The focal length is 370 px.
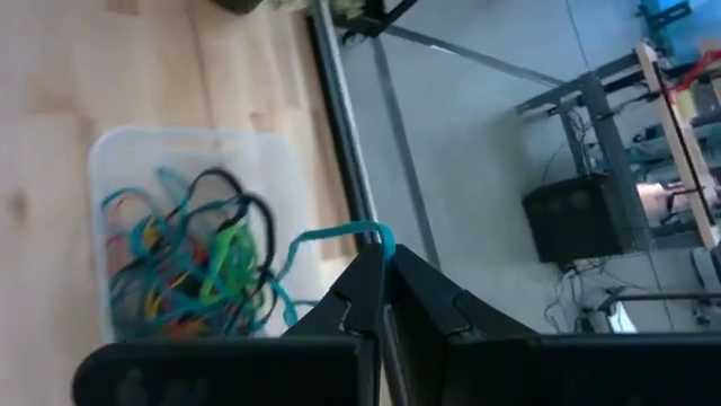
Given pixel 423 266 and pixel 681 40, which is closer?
pixel 423 266

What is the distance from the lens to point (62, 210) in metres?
0.26

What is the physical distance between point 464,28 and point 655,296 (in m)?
2.38

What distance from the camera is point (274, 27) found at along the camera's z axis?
419 mm

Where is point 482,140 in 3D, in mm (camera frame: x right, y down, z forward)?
(819, -397, 2413)

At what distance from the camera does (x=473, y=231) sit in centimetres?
210.1

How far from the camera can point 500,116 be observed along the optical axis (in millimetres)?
2654

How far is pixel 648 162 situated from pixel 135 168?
3.70m

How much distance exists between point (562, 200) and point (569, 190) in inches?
3.01

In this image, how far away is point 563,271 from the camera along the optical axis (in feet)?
8.57

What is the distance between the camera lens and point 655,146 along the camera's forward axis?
9.554ft

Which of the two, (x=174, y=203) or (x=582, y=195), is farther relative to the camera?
(x=582, y=195)

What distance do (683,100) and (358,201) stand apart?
2.85m

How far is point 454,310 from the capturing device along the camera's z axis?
0.07m

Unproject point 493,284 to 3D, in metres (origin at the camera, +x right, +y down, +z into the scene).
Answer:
(0.778, 0.481, 2.097)

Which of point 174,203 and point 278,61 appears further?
point 278,61

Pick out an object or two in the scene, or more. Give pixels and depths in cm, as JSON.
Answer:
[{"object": "bin", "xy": [185, 230], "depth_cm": 27.9}]

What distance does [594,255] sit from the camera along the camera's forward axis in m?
2.25
